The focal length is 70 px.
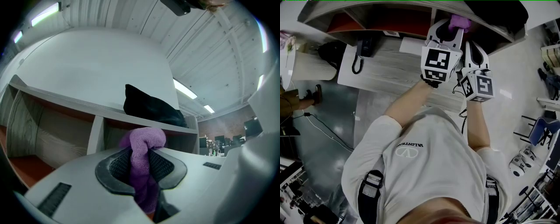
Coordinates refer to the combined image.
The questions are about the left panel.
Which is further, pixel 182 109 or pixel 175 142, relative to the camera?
pixel 182 109

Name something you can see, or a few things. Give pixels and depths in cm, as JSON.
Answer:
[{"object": "black bag", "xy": [150, 107], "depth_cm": 18.3}, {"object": "wooden shelf", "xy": [83, 106], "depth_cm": 8.0}, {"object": "cloth", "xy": [142, 147], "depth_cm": 8.1}]

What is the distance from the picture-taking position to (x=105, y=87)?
0.795 feet

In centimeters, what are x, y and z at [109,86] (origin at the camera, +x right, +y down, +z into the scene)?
(-12.5, -10.6, 25.0)

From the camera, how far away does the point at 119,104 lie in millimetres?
242

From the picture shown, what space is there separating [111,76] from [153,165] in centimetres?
34.1

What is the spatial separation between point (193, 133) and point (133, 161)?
17.6cm

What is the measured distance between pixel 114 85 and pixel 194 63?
6.647ft

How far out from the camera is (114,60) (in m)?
0.31

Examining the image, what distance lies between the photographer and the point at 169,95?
37.1 centimetres

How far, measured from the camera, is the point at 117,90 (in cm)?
25.7

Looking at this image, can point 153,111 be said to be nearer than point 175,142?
Yes

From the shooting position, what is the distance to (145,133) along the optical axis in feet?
0.30

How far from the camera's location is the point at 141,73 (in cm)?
34.7

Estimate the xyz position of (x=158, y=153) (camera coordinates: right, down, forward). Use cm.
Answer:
(2.3, 5.1, 7.1)

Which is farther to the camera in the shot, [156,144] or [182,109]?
[182,109]

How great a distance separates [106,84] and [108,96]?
0.06 m

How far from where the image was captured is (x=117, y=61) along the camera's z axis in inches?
12.41
